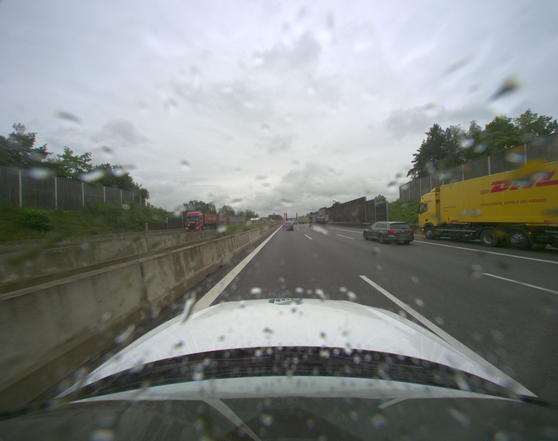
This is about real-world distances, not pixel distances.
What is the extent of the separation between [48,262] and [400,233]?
47.0 feet

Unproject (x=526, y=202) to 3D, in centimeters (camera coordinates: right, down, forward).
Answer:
(1153, -76, 987)

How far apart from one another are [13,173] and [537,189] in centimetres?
4803

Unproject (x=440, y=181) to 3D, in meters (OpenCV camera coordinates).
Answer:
(26.66, -6.24, 35.34)

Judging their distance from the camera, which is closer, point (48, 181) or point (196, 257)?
point (196, 257)

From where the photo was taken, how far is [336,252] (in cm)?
999

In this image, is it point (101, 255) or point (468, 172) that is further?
point (468, 172)

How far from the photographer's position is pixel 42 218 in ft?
79.2

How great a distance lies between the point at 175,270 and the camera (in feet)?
14.1

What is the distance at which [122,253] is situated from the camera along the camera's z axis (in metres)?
8.06

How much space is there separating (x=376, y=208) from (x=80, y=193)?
1972 inches

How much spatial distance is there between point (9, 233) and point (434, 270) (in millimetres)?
35751

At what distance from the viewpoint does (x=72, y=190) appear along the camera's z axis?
3294 centimetres

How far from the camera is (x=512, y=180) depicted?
1050 cm

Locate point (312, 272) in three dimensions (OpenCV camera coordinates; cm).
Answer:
(88, 154, 615)

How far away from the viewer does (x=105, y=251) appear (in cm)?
736

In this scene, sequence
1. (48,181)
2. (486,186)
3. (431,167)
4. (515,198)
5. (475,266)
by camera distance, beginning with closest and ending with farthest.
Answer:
1. (475,266)
2. (515,198)
3. (486,186)
4. (48,181)
5. (431,167)

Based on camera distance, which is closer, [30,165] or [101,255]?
[101,255]

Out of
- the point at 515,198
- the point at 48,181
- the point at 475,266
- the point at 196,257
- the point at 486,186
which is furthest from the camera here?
the point at 48,181

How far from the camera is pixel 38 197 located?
93.1ft

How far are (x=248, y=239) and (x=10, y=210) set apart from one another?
104ft

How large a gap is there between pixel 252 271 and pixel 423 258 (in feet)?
22.1

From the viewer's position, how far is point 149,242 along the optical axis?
9703 mm
